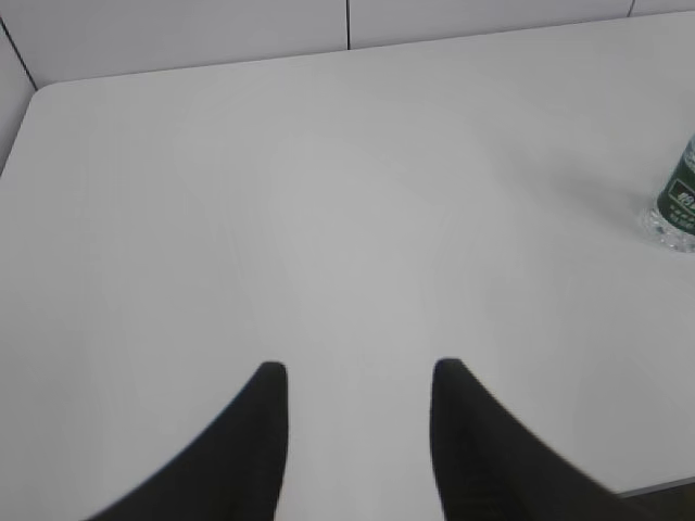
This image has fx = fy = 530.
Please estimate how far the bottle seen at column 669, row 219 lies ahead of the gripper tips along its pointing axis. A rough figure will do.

About 0.33 m

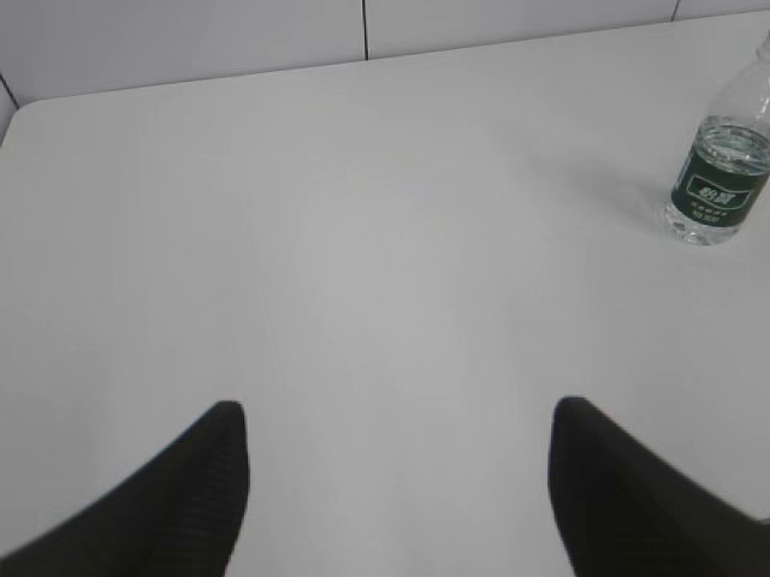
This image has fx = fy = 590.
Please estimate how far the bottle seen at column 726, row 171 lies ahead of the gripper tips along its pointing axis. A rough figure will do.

About 0.32 m

